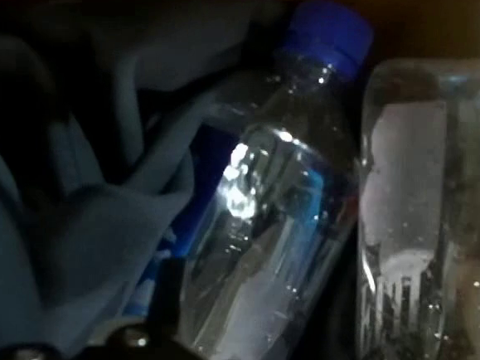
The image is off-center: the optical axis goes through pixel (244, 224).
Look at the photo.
[request] Give me the signed offset of the blue label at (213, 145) from the camera along each of the axes x right, y down, z forward, in cm.
[reply] -0.9, -2.3, 18.0
